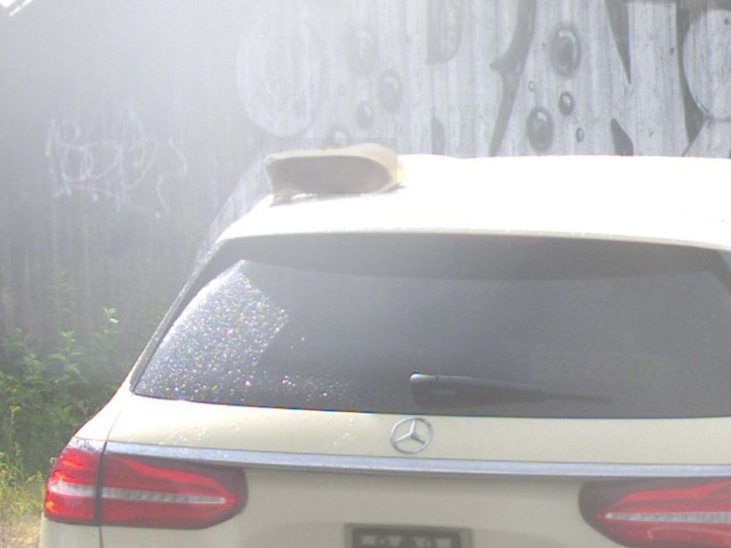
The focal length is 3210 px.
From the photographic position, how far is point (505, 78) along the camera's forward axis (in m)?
17.6

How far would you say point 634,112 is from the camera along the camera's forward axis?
60.7 feet

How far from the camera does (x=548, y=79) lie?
58.5 feet

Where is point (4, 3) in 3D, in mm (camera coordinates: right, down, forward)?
(-1718, -1282, 15375)

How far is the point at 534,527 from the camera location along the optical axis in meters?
5.90

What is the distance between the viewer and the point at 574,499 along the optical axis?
230 inches

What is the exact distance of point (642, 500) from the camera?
19.0 feet

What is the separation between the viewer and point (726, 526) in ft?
18.9

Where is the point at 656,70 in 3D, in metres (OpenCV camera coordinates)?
(1.69, -1.17, 18.60)

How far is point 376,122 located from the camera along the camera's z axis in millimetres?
16791

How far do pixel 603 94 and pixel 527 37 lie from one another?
2.43 ft

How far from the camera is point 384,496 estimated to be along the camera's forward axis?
5.88 m

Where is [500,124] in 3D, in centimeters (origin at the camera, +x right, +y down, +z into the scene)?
(74, -81, 1758)
